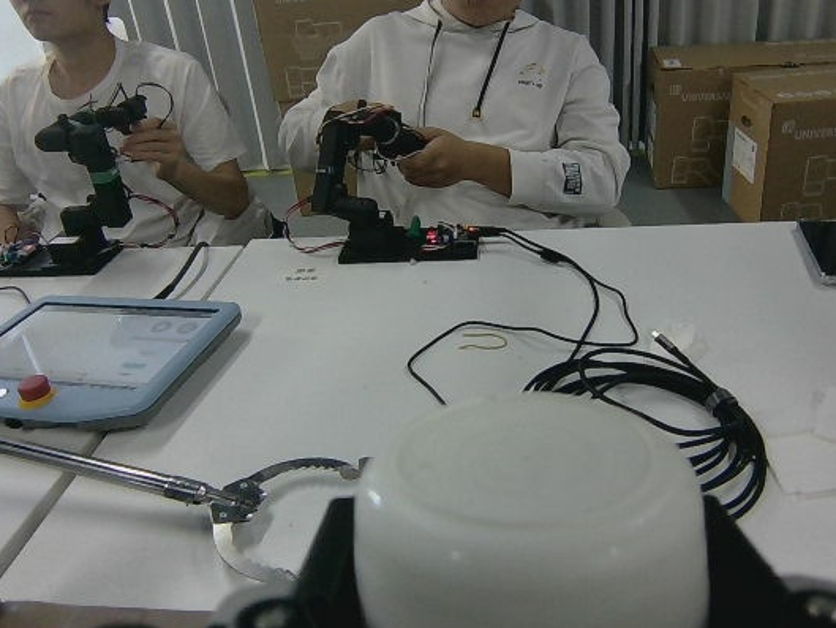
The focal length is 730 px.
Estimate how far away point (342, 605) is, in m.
0.123
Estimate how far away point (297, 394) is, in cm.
78.0
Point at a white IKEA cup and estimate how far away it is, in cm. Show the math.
Position in the image: (536, 518)
Opposite edges: (356, 518), (702, 518)
Size in the image = 702 − 356 = 346 px
True size ≈ 5.8 cm
Depth = focal length × true size ÷ size in the image = 730 × 5.8 ÷ 346 = 12.2 cm
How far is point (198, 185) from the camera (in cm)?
133.6
